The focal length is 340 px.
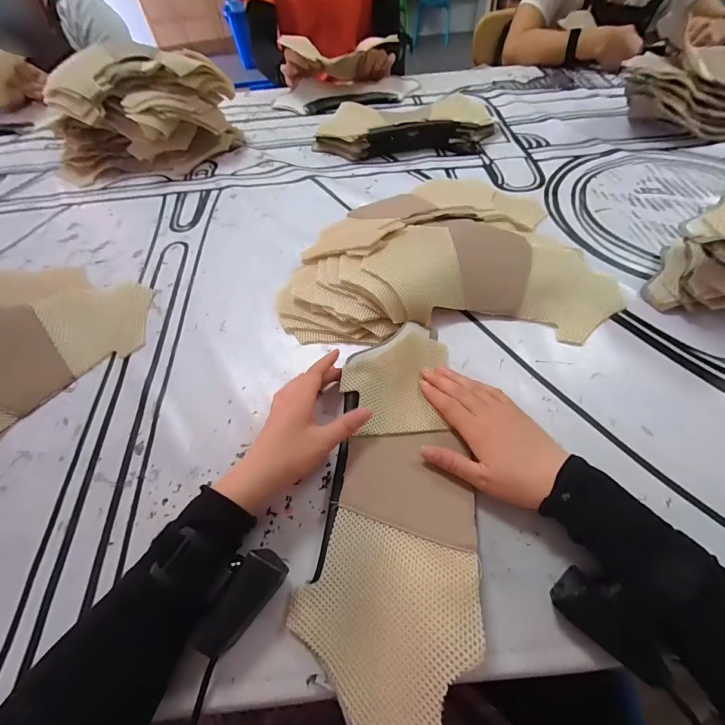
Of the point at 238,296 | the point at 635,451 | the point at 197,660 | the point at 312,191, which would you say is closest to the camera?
the point at 197,660

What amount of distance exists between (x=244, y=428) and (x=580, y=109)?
91.5 centimetres

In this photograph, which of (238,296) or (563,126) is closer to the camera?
(238,296)

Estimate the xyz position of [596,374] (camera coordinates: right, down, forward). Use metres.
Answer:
(0.259, 0.014, 0.376)

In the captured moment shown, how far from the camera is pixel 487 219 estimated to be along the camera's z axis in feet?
1.563

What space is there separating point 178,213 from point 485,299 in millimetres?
527

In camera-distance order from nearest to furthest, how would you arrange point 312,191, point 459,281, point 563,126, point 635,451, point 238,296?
point 635,451 < point 459,281 < point 238,296 < point 312,191 < point 563,126

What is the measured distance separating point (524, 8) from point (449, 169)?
676 mm

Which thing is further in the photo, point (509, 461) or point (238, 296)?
point (238, 296)

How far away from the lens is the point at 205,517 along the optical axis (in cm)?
25.8

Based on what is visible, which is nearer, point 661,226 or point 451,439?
point 451,439

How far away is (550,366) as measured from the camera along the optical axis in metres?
0.385

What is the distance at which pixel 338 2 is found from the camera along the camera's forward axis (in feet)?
3.057

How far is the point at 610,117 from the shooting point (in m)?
0.690

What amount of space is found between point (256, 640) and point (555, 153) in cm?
84.2

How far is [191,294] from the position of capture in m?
0.476

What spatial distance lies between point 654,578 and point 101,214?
32.63 inches

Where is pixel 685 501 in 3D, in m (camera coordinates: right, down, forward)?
(0.287, 0.124, 0.302)

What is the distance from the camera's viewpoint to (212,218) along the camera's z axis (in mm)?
566

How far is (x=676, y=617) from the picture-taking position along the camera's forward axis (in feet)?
0.749

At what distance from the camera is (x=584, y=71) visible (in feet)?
2.720

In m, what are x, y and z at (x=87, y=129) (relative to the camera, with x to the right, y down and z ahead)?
(-0.525, -0.446, 0.649)

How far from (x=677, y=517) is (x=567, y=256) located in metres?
0.321
